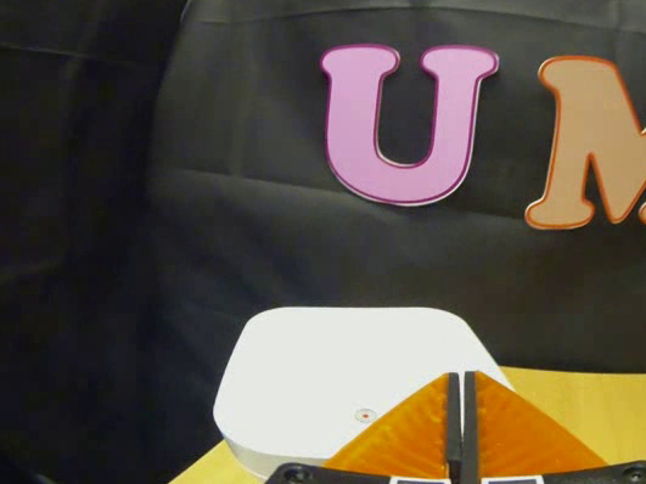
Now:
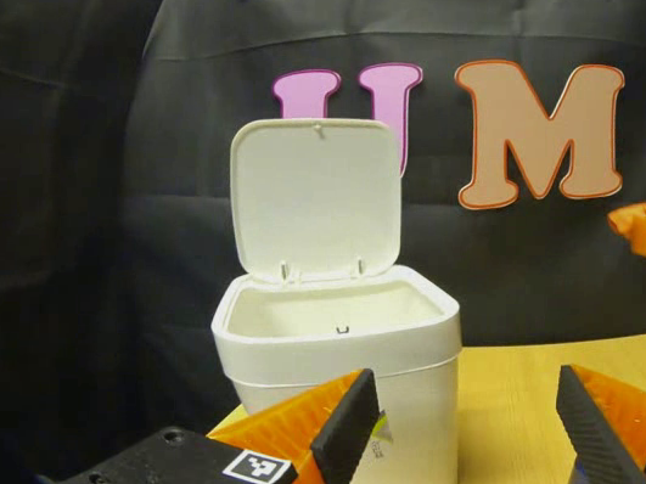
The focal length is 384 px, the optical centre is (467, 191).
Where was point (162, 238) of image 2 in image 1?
[190, 218]
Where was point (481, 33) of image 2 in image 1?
[571, 20]
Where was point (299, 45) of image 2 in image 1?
[356, 15]
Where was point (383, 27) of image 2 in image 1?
[456, 2]
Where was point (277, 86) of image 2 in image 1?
[327, 61]
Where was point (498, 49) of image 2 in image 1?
[590, 42]
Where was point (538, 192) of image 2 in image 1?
[615, 216]
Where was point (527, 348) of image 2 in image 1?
[569, 374]
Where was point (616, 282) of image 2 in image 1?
out of view
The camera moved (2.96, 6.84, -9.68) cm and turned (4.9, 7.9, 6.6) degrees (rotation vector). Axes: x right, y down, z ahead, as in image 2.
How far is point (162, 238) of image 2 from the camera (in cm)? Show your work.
Match in image 1: (190, 218)
Lens distortion: too large to triangulate
Depth by eye ≈ 67.2 cm
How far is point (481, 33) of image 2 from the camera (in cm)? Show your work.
Match in image 1: (571, 20)
Lens distortion: too large to triangulate
Depth by eye ≈ 67.0 cm
